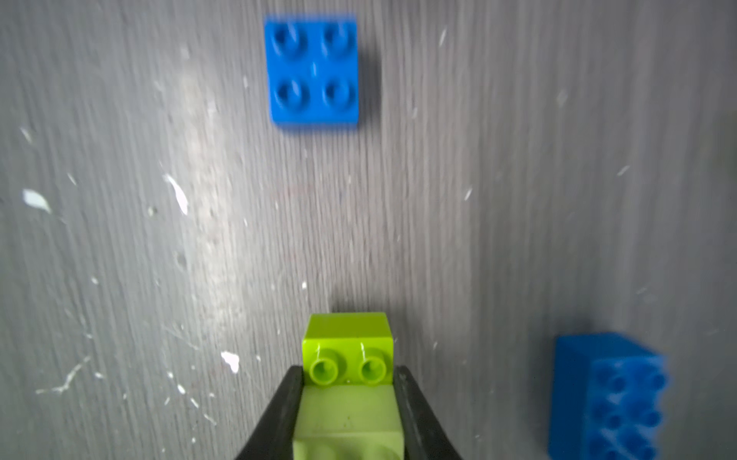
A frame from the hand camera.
Input: The small blue brick seen at (311, 48) — how far ahead of the fingertips along the approach axis, in inches?
Output: 1.6
Input: In the gripper's frame of reference, is the lime green brick seen at (349, 342) up or down from the jaws' axis, and how much, in inches?
Output: up: 0.7
Input: I need to line up with the small blue brick seen at (311, 48). How far sideways, in inches?
Output: left: 0.6
Input: Looking through the gripper camera, what's the vertical distance between the gripper's aim line and the small blue brick seen at (311, 48), in inches?
Output: up: 4.0
